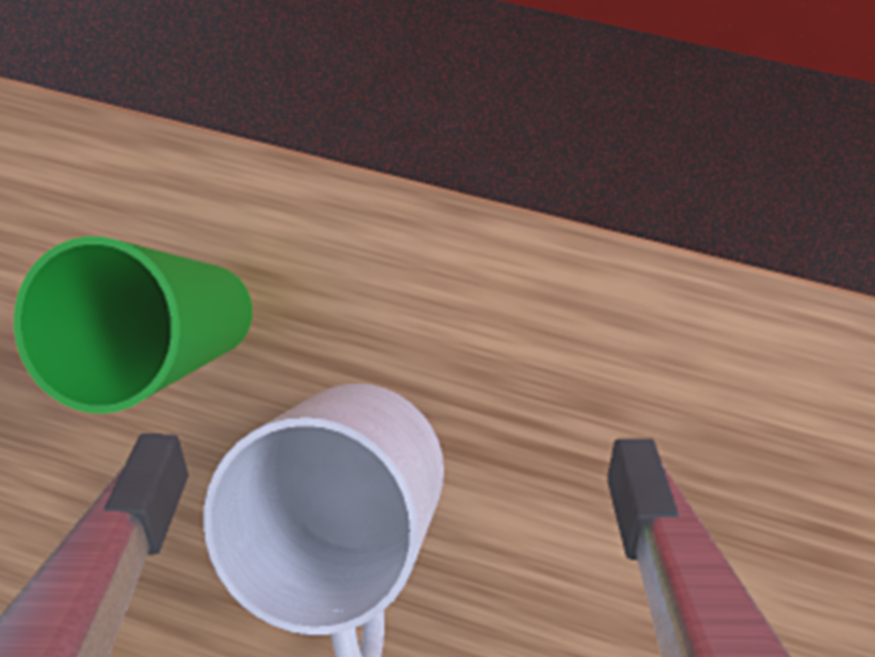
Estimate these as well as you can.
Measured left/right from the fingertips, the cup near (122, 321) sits 13.6 cm to the left.
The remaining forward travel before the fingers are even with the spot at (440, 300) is 20.3 cm.
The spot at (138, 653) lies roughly 33.6 cm from the fingertips.
